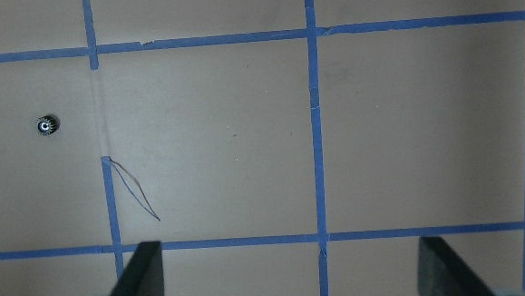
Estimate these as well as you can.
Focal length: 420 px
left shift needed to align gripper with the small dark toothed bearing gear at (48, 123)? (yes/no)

yes

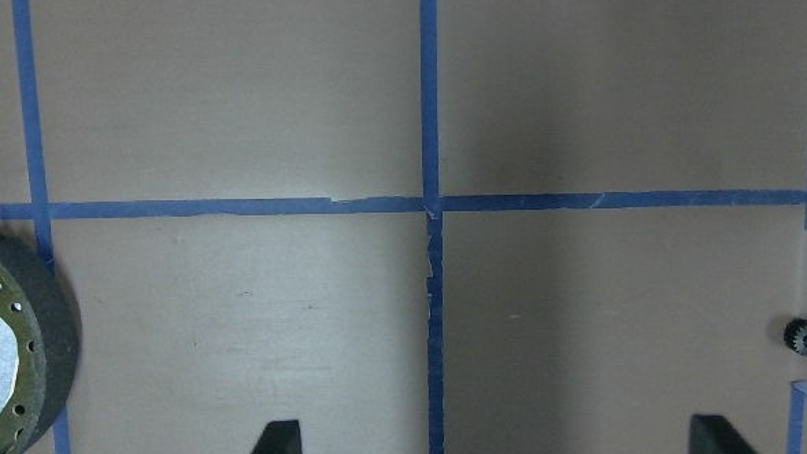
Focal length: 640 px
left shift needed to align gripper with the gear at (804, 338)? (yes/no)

no

